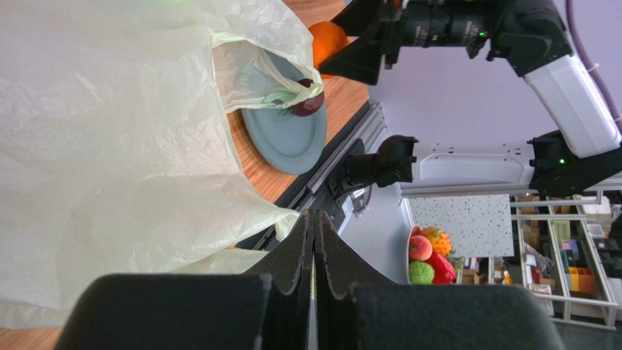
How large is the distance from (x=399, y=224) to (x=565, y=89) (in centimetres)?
62.5

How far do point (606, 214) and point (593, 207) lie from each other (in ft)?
0.463

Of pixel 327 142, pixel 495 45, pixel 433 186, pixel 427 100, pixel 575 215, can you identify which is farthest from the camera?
pixel 575 215

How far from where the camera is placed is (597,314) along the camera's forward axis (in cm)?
347.6

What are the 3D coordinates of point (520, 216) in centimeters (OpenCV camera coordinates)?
(270.2, 50.6, 411.4)

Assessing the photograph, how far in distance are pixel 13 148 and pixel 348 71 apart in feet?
1.127

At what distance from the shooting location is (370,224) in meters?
0.775

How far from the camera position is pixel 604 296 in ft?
11.230

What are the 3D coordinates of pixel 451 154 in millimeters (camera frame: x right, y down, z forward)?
(241, -42, 555)

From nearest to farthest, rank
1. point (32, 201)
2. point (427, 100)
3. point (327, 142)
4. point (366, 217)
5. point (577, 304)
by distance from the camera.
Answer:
point (32, 201)
point (327, 142)
point (366, 217)
point (427, 100)
point (577, 304)

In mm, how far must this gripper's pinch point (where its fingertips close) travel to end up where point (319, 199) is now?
436

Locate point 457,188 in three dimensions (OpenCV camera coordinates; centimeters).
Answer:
(42.2, 3.2, 93.0)

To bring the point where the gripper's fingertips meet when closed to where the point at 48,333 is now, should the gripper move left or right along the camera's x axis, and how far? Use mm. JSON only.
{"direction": "left", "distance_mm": 204}

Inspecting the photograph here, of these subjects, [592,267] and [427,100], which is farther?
[592,267]

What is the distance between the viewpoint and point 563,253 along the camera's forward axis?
3840mm

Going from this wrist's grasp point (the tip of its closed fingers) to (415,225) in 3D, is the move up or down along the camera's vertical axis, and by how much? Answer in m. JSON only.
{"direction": "down", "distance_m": 0.135}

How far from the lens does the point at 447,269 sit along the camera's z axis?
92.4 cm

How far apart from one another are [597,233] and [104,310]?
5164 mm

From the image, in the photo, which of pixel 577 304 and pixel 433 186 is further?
pixel 577 304

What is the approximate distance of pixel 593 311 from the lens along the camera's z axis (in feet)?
11.412

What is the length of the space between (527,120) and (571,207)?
423.6cm

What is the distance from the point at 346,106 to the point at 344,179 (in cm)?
17.6

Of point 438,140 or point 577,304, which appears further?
point 577,304

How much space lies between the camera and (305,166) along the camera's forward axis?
0.528 m

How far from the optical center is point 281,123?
1.612ft

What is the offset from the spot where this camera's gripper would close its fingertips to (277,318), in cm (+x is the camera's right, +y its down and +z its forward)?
(-0.4, 0.0, -10.6)

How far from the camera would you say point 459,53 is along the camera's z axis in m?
0.739
